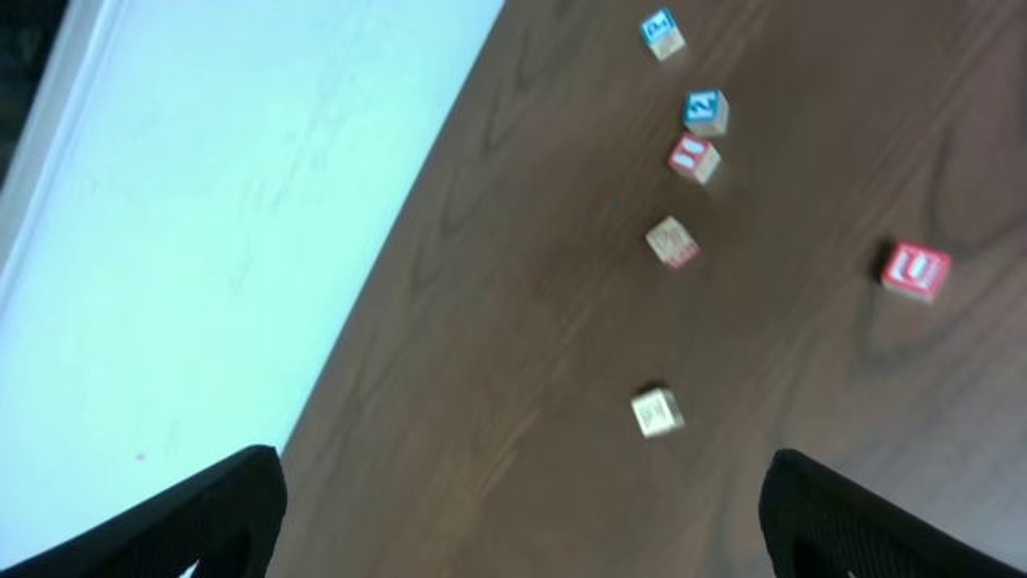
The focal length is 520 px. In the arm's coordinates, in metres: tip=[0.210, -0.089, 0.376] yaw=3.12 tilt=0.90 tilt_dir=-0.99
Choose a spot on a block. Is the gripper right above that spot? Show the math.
Block: pixel (918, 265)
Spot straight below the gripper: (804, 432)
Offset right in the picture ≈ 0.087 m
Offset up in the picture ≈ 0.113 m
Picture right, in the arm's axes = (cos(yaw), sin(yaw)) = (cos(3.12), sin(3.12)) = (-1.000, 0.022)
Picture up, in the arm's axes = (-sin(yaw), cos(yaw)) = (-0.022, -1.000)
Move = offset right × picture right + offset up × picture up = 0.087 × (-1.000, 0.022) + 0.113 × (-0.022, -1.000) = (-0.089, -0.111) m
Goal = tip + move = (0.210, -0.089) + (-0.089, -0.111) = (0.121, -0.200) m
Distance to move = √((-0.089)² + (-0.111)²) = 0.142 m
Lined up (within 0.02 m)? 0.142 ≥ 0.02, so no
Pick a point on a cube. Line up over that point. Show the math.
Cube: pixel (676, 248)
Spot straight below the gripper: (804, 432)
Offset right in the picture ≈ -0.079 m
Offset up in the picture ≈ 0.156 m
Picture right, in the arm's axes = (cos(yaw), sin(yaw)) = (cos(3.12), sin(3.12)) = (-1.000, 0.022)
Picture up, in the arm's axes = (-sin(yaw), cos(yaw)) = (-0.022, -1.000)
Move = offset right × picture right + offset up × picture up = -0.079 × (-1.000, 0.022) + 0.156 × (-0.022, -1.000) = (0.076, -0.158) m
Goal = tip + move = (0.210, -0.089) + (0.076, -0.158) = (0.286, -0.247) m
Distance to move = √(0.076² + (-0.158)²) = 0.175 m
Lined up before the move (within 0.02 m)? 0.175 ≥ 0.02, so no
